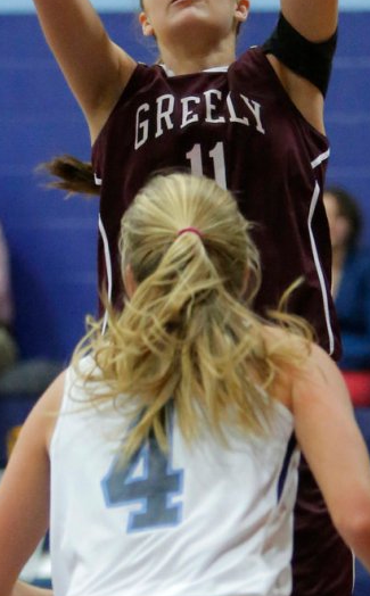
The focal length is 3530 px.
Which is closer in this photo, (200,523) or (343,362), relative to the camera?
(200,523)

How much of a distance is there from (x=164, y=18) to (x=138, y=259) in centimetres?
174

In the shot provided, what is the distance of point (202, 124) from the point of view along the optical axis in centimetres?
695

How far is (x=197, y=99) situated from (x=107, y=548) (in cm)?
192

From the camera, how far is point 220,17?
24.0 ft

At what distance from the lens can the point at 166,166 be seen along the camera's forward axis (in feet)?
22.9

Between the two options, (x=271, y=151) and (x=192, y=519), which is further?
(x=271, y=151)

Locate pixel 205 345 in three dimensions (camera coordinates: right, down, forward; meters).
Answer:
(0.03, 0.07, 5.43)

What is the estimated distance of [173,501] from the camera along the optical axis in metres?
5.25

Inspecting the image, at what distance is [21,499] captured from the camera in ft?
18.1

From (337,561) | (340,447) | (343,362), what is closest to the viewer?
(340,447)

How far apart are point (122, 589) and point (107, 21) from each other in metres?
12.6

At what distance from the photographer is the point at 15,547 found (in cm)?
556

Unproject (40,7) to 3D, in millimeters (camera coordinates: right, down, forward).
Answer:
(-285, -574, 6952)

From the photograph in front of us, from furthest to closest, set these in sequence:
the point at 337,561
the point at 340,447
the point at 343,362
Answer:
the point at 343,362
the point at 337,561
the point at 340,447

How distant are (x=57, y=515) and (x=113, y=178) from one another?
1831 millimetres

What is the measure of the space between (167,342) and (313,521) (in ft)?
4.17

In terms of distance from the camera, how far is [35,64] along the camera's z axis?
18133mm

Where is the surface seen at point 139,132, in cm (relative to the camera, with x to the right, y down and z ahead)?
(-9, -33, 707)

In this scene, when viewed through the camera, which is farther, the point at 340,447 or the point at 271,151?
the point at 271,151

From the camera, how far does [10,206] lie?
18141 mm

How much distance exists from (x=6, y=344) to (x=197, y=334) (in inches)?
451

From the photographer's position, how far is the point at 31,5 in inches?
702
